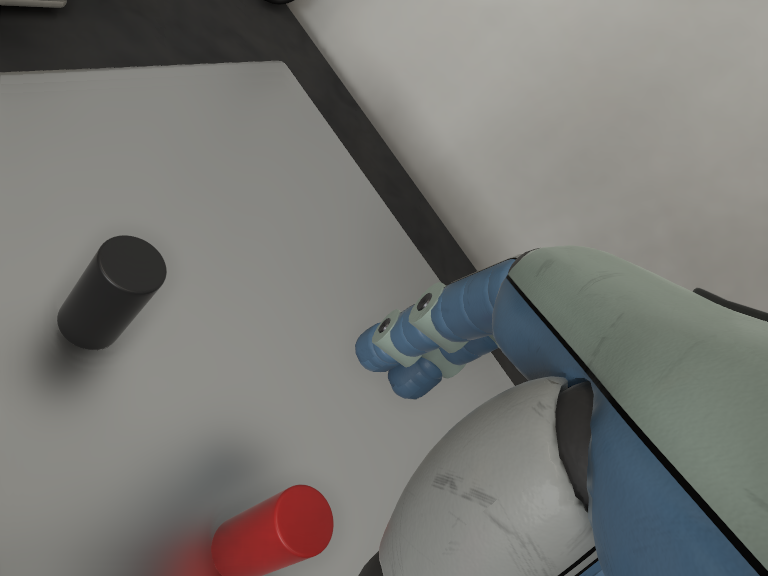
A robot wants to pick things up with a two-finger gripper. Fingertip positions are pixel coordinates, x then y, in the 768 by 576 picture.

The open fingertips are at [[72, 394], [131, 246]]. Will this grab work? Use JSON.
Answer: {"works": true}

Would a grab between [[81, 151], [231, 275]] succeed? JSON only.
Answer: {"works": false, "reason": "misses"}

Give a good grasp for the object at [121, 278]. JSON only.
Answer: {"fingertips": [[33, 271], [159, 347]]}

